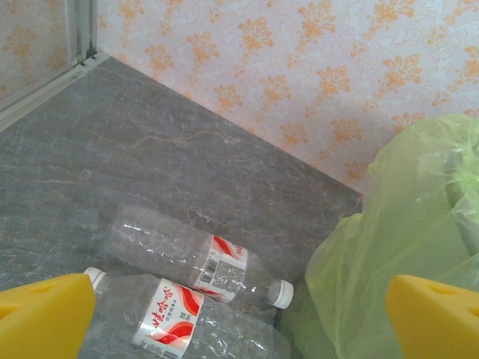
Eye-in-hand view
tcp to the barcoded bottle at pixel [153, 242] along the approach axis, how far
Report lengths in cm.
~18.3 centimetres
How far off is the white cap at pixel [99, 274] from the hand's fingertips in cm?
~24.6 centimetres
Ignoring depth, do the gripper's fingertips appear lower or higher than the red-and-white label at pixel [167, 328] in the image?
higher
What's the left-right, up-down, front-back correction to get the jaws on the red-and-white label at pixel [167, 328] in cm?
6.7 centimetres left, 17.2 centimetres down, 11.5 centimetres forward
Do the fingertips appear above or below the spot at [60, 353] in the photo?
above
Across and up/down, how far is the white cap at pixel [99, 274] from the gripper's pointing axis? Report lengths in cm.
13.9 centimetres left, 13.9 centimetres down
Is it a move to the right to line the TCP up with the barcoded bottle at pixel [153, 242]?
no
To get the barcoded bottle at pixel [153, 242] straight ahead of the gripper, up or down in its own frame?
down
